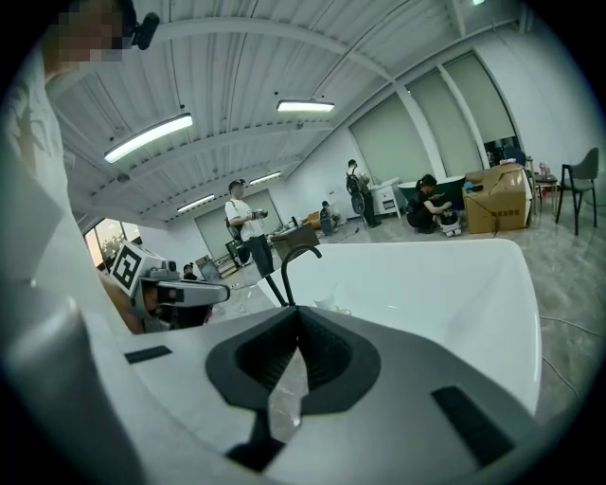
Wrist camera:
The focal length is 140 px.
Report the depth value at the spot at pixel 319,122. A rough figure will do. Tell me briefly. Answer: Somewhere near 3.1 m.
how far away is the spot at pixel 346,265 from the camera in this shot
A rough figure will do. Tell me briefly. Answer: Close to 1.2 m.
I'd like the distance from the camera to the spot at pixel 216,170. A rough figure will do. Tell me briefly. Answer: I'd estimate 3.3 m.
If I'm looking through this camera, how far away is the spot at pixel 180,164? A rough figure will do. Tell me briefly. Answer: It's about 2.2 m away.
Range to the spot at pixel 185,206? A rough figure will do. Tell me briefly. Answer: The depth is 3.5 m.
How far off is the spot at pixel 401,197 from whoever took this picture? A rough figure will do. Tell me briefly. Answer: The depth is 2.8 m.
